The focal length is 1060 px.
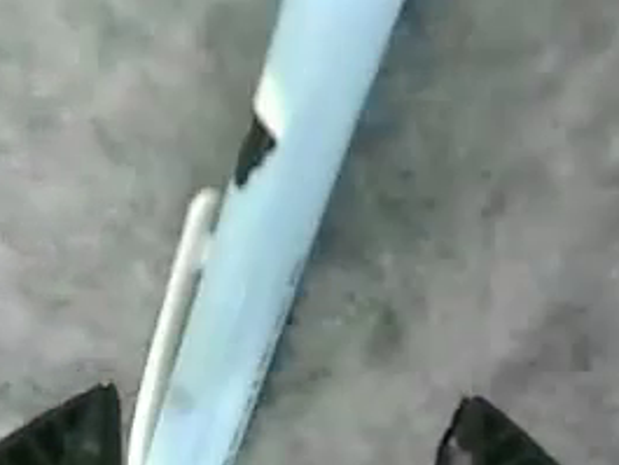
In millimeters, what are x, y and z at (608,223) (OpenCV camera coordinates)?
(34, -1, 127)

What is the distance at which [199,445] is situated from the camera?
5.11 inches

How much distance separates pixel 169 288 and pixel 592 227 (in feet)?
0.164

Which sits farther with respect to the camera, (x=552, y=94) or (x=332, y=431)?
(x=332, y=431)

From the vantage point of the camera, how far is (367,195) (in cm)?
12.4

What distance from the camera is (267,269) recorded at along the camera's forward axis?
11.7cm

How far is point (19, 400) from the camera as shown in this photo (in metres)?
0.139

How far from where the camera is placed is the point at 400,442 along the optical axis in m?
0.143

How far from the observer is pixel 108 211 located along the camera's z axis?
0.409 ft

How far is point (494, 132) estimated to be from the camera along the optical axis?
12.1 cm

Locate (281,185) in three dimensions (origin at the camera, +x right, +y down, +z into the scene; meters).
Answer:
(-0.003, -0.005, 0.112)

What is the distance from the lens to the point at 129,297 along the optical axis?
0.131 metres

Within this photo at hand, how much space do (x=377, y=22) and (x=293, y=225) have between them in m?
0.023

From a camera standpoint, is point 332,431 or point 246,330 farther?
point 332,431

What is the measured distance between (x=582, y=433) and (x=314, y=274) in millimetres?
42

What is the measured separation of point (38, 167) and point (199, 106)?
21 mm

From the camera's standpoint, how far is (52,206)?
124 millimetres

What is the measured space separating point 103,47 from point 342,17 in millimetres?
28

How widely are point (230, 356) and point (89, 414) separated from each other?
0.018 m

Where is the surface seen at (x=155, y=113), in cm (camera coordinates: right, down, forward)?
(-1.7, -1.3, 11.9)
